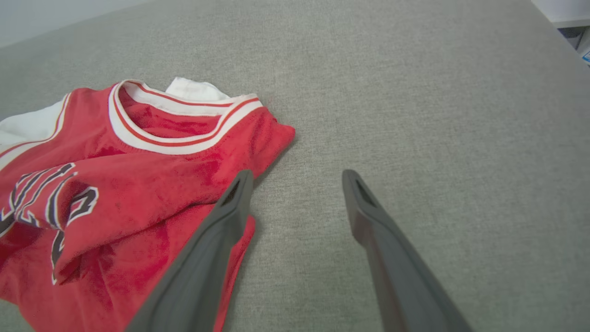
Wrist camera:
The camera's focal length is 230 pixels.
Input: For this image, determine the depth of point (x=439, y=263).
Output: 14.9 centimeters
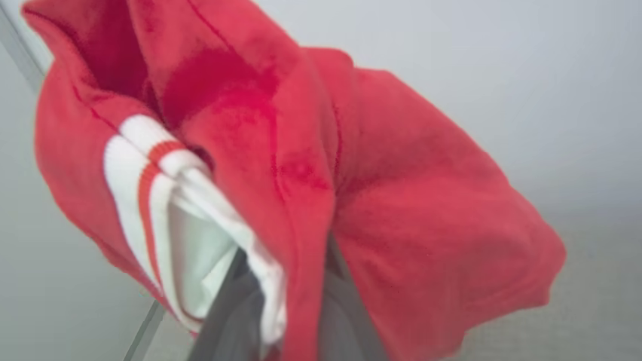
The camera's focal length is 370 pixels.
Input: For this image, determine the depth of point (x=631, y=62).
Output: 41.3 centimeters
